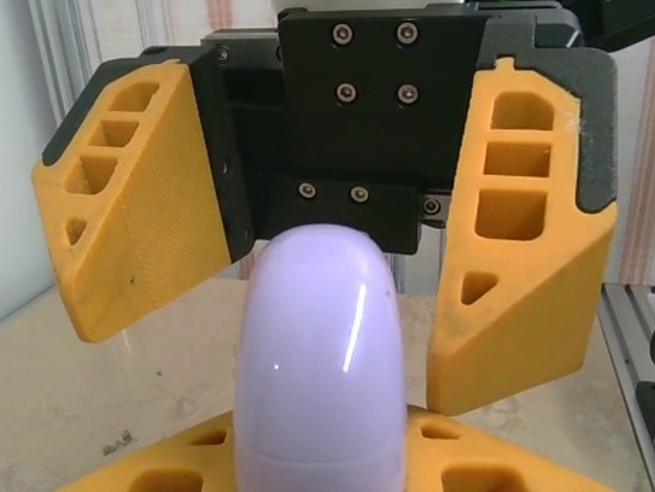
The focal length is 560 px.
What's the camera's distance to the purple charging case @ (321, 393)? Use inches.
approximately 2 in
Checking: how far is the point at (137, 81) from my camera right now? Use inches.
approximately 5 in
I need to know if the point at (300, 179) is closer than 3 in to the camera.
no
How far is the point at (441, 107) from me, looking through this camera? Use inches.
approximately 5 in
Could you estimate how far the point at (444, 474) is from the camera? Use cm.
approximately 7 cm
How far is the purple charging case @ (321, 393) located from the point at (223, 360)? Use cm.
approximately 57 cm
